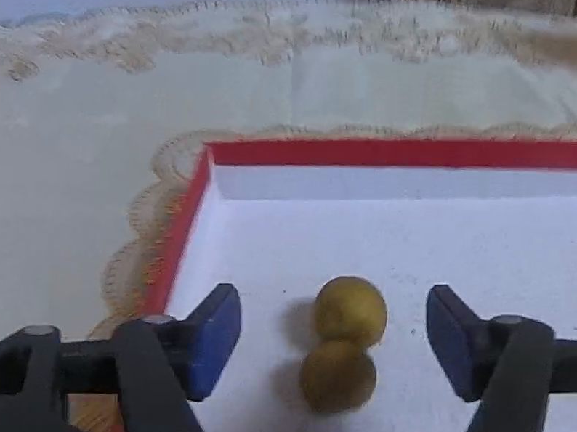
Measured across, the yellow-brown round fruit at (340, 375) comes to 2.6 cm.
